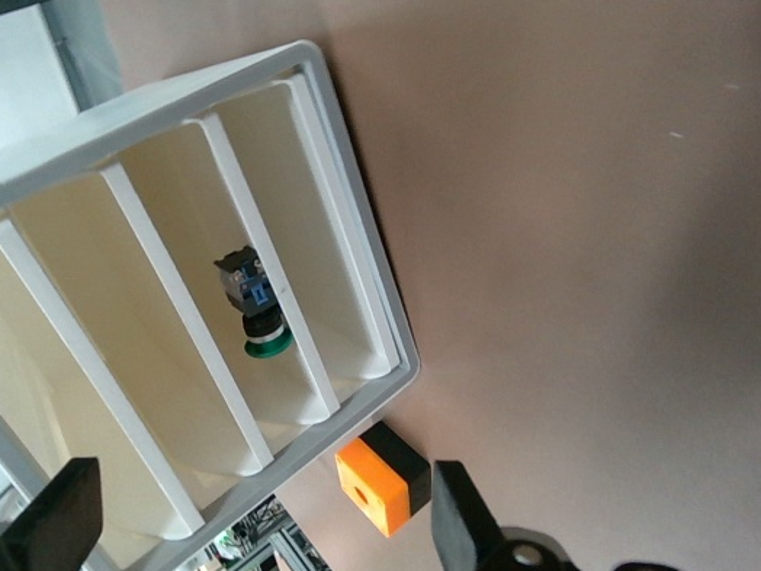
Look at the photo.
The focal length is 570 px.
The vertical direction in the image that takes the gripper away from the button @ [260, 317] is down.
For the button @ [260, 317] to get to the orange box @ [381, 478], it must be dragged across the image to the right.
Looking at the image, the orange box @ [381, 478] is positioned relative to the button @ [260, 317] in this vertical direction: down.
